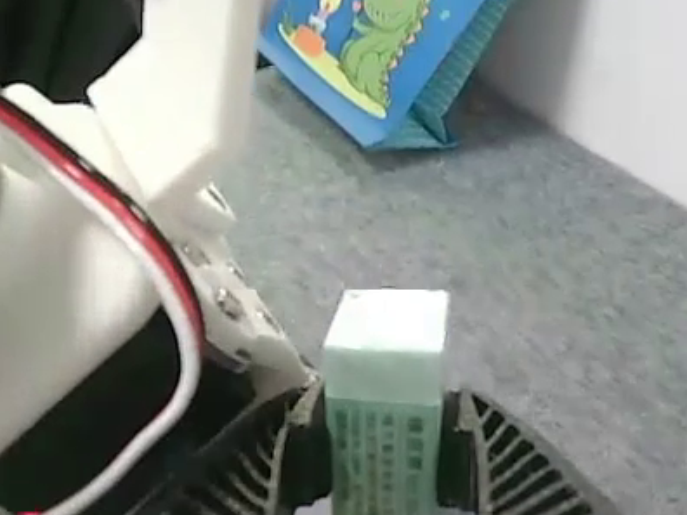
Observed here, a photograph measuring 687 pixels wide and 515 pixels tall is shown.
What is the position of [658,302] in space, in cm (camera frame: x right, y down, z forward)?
(18.7, 2.7, 44.7)

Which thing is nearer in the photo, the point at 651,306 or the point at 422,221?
the point at 651,306

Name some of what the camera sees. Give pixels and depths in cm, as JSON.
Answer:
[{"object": "eraser", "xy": [384, 505], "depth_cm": 12.6}]

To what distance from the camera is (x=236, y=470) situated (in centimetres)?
10.0

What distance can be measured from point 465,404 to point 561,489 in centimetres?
2.5

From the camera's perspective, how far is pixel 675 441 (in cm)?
36.8

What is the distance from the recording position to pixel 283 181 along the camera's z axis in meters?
0.55

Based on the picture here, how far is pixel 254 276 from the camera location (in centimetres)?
46.5

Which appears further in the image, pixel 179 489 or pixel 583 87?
pixel 583 87

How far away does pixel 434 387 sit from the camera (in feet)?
0.37

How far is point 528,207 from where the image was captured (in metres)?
0.53

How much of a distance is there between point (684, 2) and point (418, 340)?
0.46 metres

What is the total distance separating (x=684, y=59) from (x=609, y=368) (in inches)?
8.88

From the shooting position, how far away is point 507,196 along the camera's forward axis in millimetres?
535

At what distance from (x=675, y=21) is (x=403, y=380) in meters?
0.47

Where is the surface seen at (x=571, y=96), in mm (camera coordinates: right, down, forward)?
(175, -125, 588)

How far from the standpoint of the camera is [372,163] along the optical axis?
565 mm

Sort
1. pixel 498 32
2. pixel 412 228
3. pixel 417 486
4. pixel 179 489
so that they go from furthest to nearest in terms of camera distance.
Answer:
pixel 498 32
pixel 412 228
pixel 417 486
pixel 179 489
